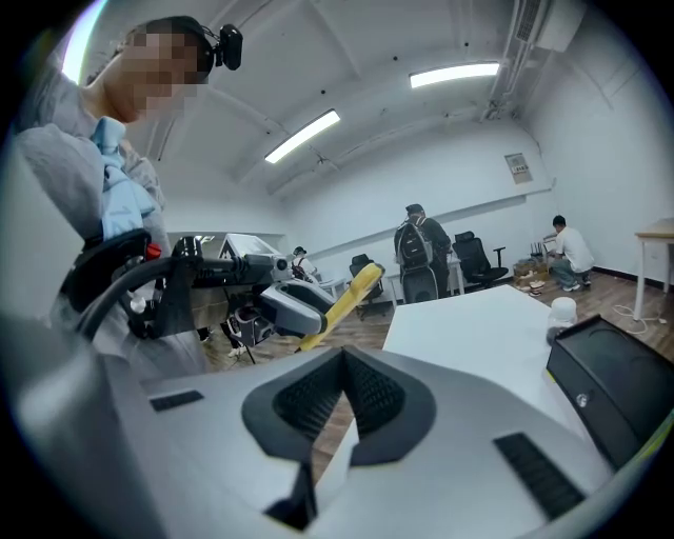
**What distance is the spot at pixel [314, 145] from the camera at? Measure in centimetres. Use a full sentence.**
Measured from the camera, the spot at pixel [314, 145] is 242 centimetres away.

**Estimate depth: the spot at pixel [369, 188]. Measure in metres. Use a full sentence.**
Looking through the camera, the spot at pixel [369, 188] is about 2.81 metres away.

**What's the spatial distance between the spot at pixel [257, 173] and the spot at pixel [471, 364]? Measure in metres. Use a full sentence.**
The actual distance between the spot at pixel [257, 173] and the spot at pixel [471, 364] is close to 3.78 metres.

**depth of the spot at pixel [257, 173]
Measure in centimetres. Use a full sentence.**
From where the picture was taken, the spot at pixel [257, 173] is about 270 centimetres away.

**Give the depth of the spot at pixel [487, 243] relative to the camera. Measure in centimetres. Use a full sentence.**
The spot at pixel [487, 243] lies at roughly 217 centimetres from the camera.

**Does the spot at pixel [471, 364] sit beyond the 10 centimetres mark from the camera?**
yep

